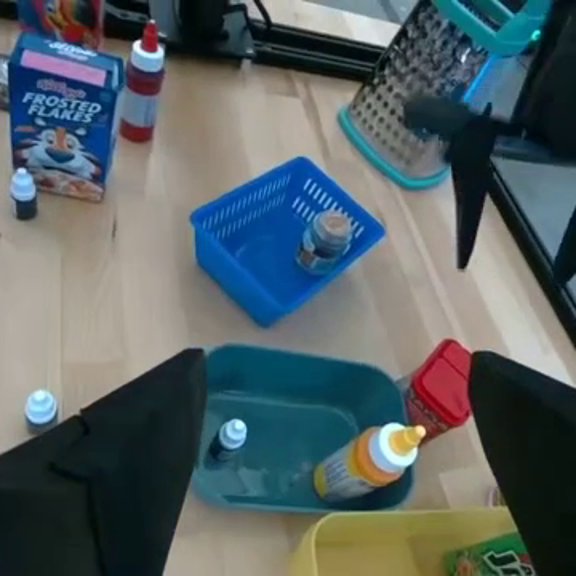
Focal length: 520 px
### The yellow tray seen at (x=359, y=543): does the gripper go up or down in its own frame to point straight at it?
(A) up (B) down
B

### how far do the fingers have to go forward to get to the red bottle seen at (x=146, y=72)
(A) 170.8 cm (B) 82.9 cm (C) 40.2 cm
C

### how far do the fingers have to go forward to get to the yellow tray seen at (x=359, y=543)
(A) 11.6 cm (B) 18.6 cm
B

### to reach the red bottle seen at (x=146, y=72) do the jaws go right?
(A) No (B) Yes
A

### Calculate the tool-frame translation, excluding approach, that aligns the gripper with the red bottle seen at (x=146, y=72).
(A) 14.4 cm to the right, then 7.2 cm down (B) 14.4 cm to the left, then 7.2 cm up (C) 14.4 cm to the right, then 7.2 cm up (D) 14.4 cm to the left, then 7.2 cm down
B

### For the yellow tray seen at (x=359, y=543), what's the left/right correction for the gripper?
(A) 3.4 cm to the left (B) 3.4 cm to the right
B

